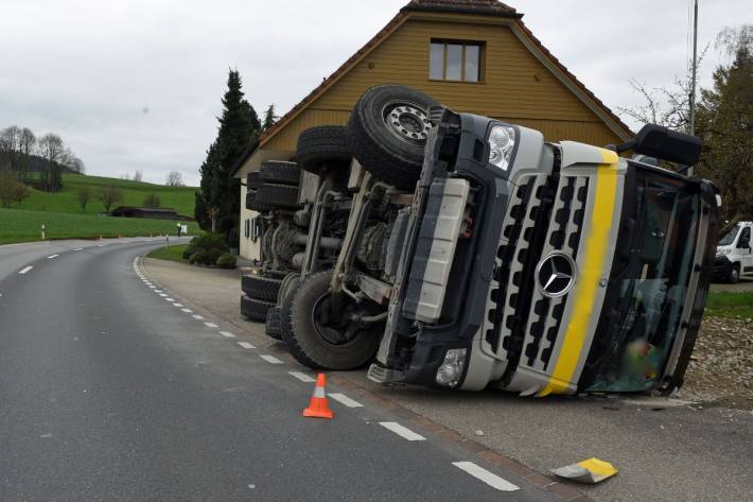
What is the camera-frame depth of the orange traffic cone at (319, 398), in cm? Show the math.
Opposite edges: (320, 372), (320, 418)
Physical span across the view ≈ 35.3 cm
Apparent span = 418 - 372 = 46 px
Focal length ≈ 770 px
Distance = focal length × physical span / apparent span = 770 × 35.3 / 46 = 590.9 cm
